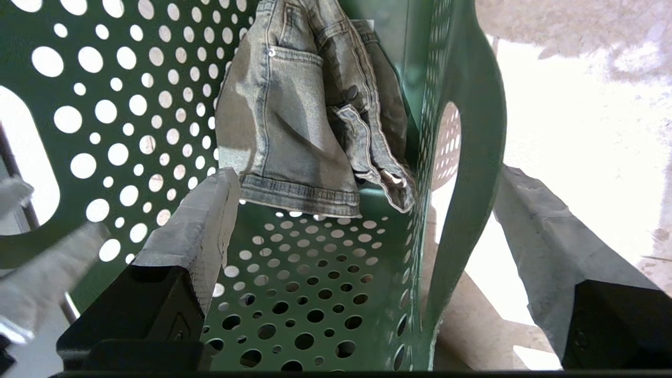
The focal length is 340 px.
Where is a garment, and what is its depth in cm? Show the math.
Position in the image: (300, 82)
Edge pixels: (217, 108), (379, 108)
Apparent size = 379 - 217 = 162 px
Actual size ~ 18.1 cm
Depth = focal length * actual size / apparent size = 340 * 18.1 / 162 = 38.0 cm
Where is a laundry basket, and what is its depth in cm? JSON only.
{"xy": [115, 64], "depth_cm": 28.0}
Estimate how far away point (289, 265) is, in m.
0.404
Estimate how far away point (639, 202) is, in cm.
40.2
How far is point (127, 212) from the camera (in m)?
0.315
